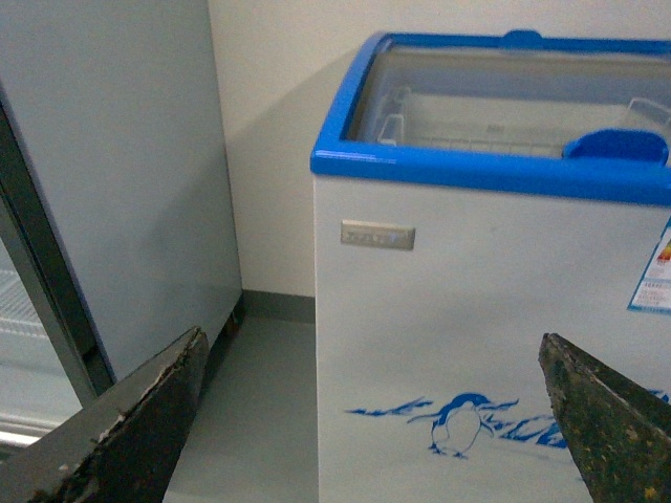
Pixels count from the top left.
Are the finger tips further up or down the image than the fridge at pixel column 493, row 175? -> Down.
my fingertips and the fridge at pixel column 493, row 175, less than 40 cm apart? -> Yes.
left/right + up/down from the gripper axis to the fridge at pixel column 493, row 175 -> 12.3 cm right, then 4.5 cm down.
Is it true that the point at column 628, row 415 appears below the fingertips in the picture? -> Yes.
